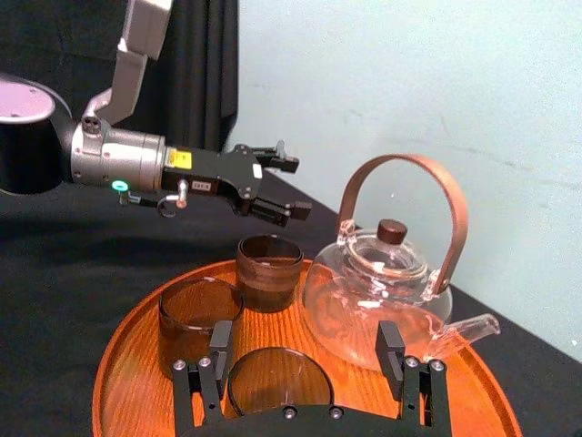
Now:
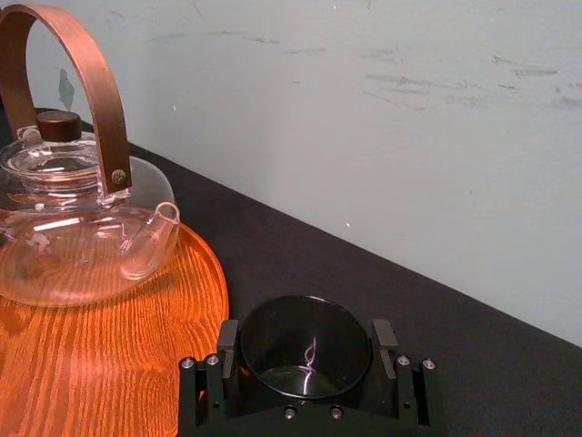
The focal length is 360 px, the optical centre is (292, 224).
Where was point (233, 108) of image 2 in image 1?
hidden
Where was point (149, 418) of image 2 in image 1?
out of view
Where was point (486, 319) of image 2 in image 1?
out of view
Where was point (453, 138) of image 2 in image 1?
out of view
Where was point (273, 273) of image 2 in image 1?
[515, 375]
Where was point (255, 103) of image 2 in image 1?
[489, 212]
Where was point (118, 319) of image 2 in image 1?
hidden
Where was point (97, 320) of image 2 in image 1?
hidden
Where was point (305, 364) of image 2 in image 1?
out of view
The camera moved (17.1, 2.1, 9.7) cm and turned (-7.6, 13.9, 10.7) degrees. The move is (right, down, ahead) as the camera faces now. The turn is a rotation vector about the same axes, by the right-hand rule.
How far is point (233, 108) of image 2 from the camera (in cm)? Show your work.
In image 1: hidden, so can't triangulate
Depth by eye: about 43.7 cm
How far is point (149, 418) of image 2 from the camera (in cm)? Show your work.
In image 1: out of view, so can't triangulate
Depth by eye: about 19.5 cm
